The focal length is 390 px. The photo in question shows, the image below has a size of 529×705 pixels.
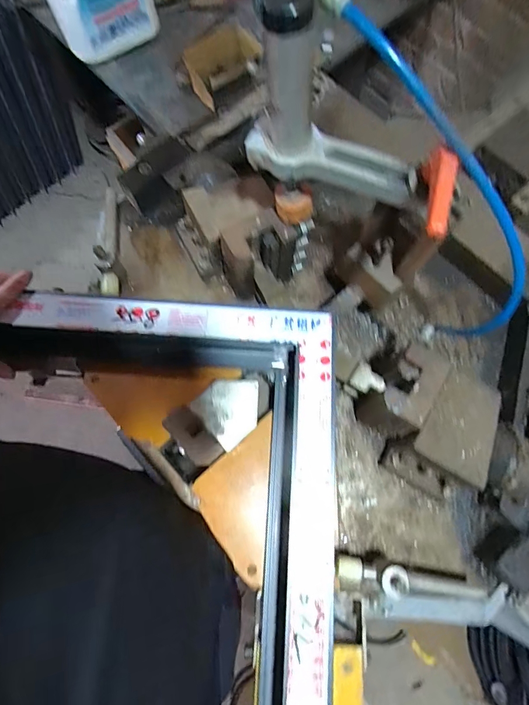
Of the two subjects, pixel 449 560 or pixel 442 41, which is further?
pixel 442 41

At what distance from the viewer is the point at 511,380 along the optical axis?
49.9 centimetres

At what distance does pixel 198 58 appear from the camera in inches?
35.18

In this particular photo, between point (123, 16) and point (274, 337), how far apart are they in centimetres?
83.4

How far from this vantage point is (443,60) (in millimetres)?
1192

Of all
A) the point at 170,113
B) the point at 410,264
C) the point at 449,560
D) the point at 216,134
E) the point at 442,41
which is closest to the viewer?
the point at 410,264

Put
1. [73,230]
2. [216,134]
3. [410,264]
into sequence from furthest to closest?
[73,230]
[216,134]
[410,264]

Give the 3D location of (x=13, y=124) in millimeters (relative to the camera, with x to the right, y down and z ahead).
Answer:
(-992, -902, 1536)

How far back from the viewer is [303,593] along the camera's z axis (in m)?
0.402

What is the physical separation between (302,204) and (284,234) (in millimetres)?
40

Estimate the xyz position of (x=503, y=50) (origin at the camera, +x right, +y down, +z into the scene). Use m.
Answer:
(0.684, -0.866, 1.112)

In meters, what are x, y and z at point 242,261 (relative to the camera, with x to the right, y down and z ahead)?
(-0.026, -0.108, 0.459)

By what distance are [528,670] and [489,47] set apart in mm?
1739

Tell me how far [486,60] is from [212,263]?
119.7 centimetres

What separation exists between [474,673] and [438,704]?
141 mm

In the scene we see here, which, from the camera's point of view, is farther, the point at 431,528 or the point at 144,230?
the point at 144,230

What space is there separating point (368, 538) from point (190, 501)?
0.223 m

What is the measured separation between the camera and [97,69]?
2.964 ft

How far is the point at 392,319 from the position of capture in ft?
1.768

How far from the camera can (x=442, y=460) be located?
41.2 centimetres

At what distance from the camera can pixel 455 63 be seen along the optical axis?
1.181m

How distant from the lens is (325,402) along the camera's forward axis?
44.6 cm
